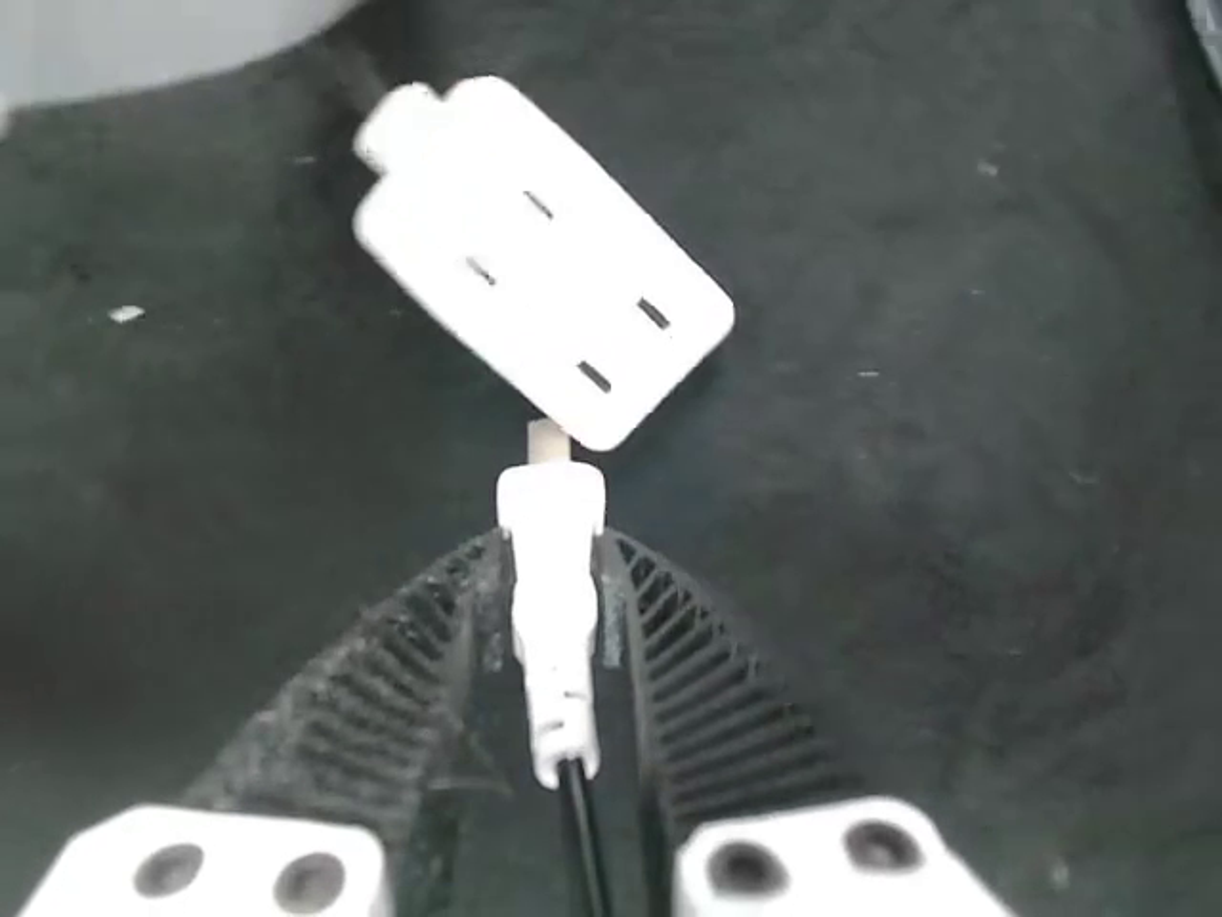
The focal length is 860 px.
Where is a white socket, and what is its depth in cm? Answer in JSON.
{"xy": [543, 258], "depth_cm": 13.1}
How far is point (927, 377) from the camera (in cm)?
14.3
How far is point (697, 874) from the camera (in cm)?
7.2
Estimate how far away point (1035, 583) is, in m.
0.15
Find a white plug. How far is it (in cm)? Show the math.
Pixel: (550, 572)
Endpoints: (512, 622), (596, 622)
Size in the image = 596 - 512 = 84 px
Real size ~ 1.2 cm
Distance = focal length * real size / size in the image = 860 * 1.2 / 84 = 12.3 cm
